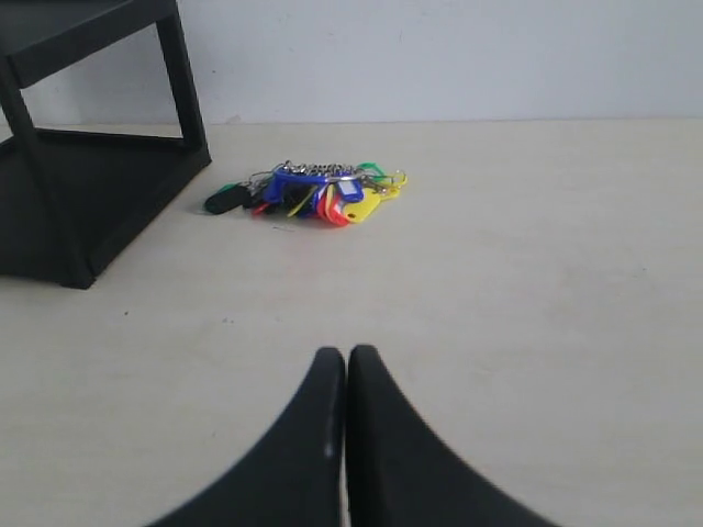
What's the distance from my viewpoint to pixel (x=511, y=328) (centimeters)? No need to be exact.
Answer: Its depth is about 37 cm.
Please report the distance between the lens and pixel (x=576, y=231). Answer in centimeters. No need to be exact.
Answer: Depth: 46 cm.
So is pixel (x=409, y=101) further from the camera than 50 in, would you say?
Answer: Nope.
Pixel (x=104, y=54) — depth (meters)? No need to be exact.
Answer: I'd estimate 0.66 m.
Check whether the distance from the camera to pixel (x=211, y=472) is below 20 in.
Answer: Yep.
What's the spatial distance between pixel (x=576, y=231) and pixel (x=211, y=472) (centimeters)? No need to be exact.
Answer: 34 cm
